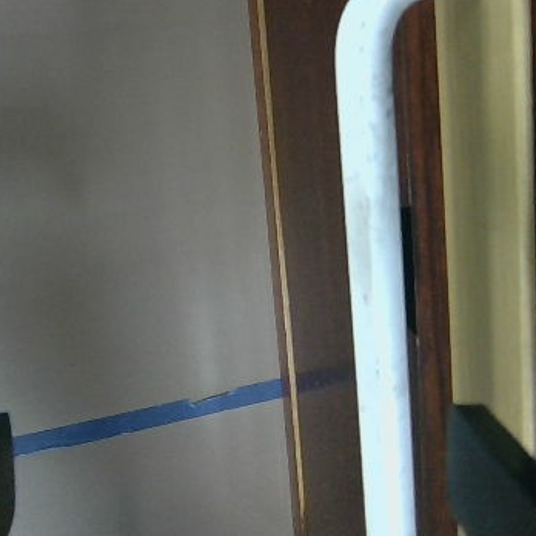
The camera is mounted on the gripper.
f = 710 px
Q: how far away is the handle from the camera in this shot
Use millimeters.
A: 148
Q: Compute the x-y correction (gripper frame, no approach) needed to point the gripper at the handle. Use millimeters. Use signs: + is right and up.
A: [+30, +92]
